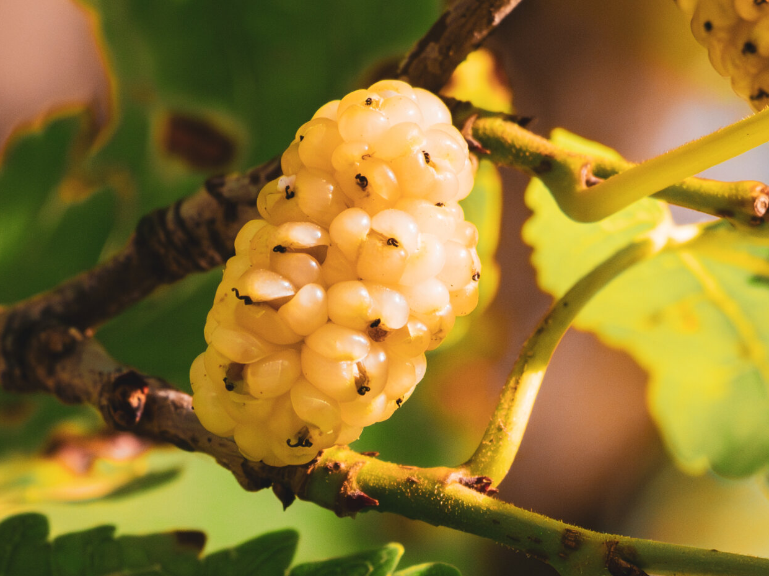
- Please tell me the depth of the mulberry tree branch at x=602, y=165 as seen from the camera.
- approximately 7.5 centimeters
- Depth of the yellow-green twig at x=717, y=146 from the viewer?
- approximately 7.0 centimeters
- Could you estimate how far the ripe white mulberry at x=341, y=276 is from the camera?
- approximately 6.6 centimeters
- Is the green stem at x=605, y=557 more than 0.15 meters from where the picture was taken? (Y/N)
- N
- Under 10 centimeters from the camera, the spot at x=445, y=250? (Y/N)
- Y
